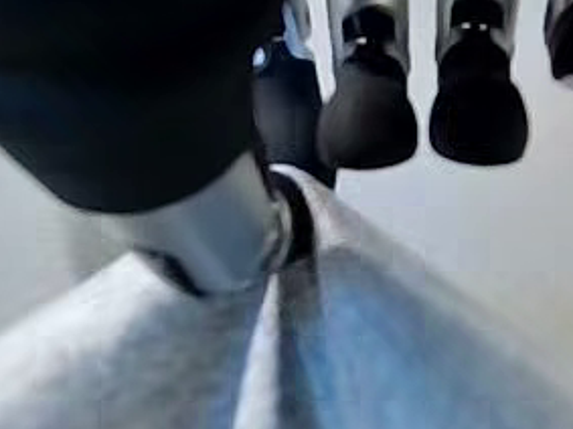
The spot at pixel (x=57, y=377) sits 0.083 m from the camera.
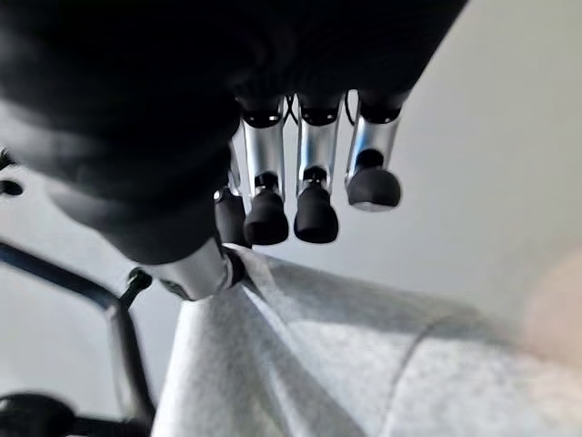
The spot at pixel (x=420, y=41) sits 0.065 m from the camera.
